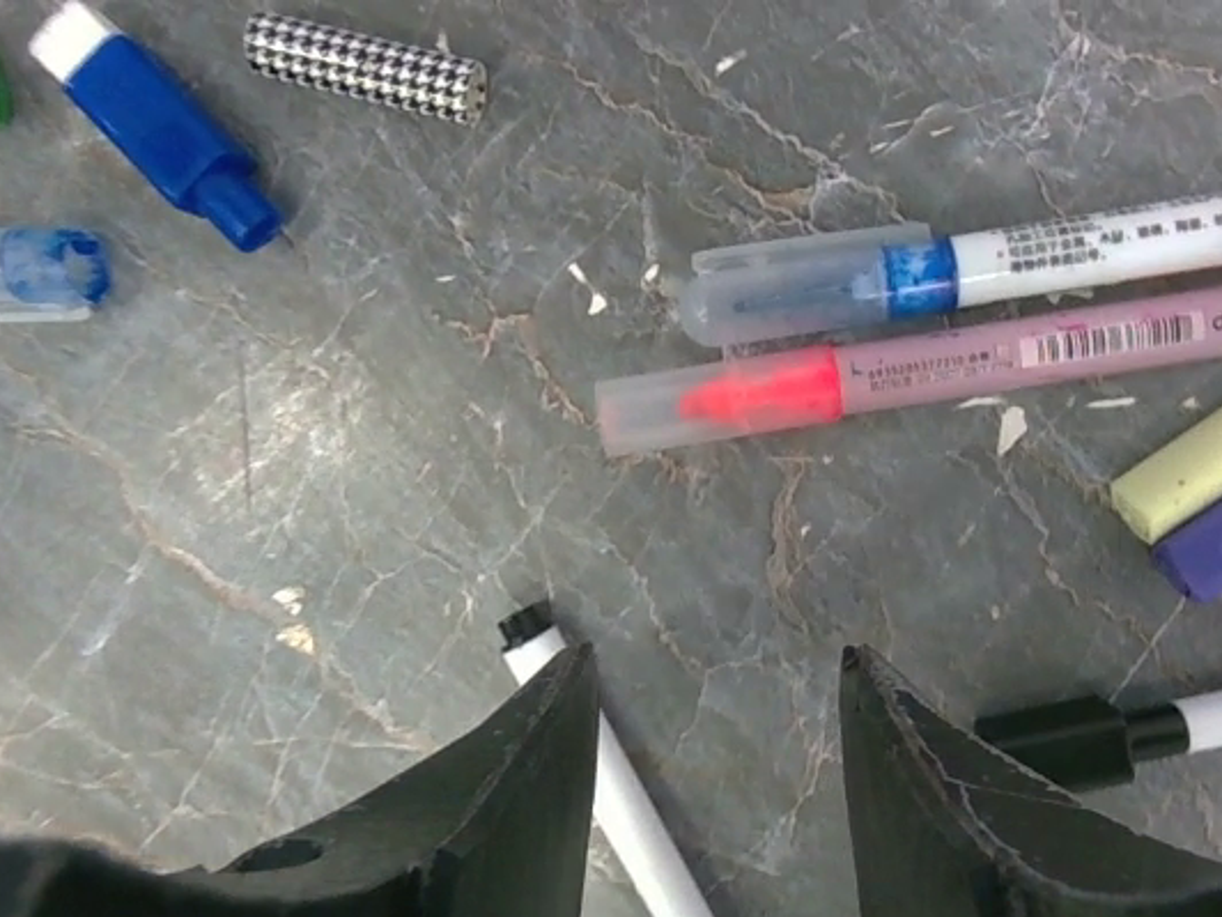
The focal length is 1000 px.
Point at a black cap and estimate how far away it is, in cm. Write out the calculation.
Position in the image: (1076, 741)
Edge pixels: (1075, 700), (1090, 786)
Apparent size = sqrt((1090 - 1075)**2 + (786 - 700)**2) = 87 px
True size ~ 1.4 cm
Distance from the camera = focal length * true size / apparent size = 1000 * 1.4 / 87 = 16.1 cm
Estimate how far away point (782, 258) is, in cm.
15.7
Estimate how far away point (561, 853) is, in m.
0.107
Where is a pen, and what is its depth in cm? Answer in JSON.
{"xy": [832, 281], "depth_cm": 15.6}
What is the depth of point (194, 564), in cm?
17.3
